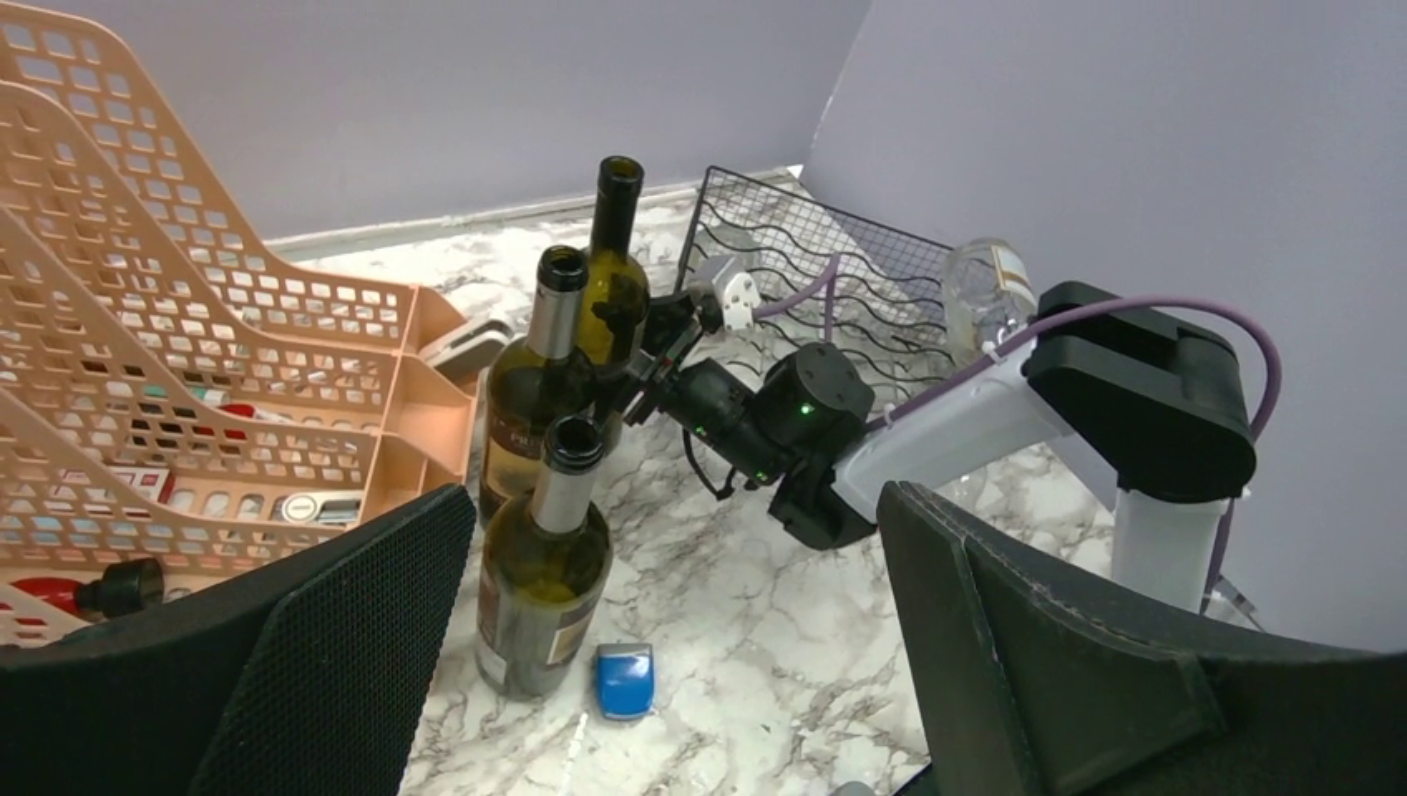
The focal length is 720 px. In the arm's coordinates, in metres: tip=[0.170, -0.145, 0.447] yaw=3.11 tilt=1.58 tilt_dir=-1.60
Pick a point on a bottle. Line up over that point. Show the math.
Bottle: pixel (545, 571)
Spot straight below the gripper: below the image
Offset right in the image ≈ -0.013 m
Offset up in the image ≈ 0.104 m
Image right, in the arm's axes = (cos(yaw), sin(yaw)) = (cos(3.11), sin(3.11)) = (-1.000, 0.032)
Image up, in the arm's axes = (-sin(yaw), cos(yaw)) = (-0.032, -1.000)
Move = offset right * image right + offset up * image up = -0.013 * (-1.000, 0.032) + 0.104 * (-0.032, -1.000) = (0.010, -0.104) m
New position = tip + move = (0.170, -0.145) + (0.010, -0.104) = (0.180, -0.249) m
Distance to move = sqrt(0.010^2 + (-0.104)^2) = 0.104 m
Lined up to begin with (within 0.02 m)? 0.104 >= 0.02, so no
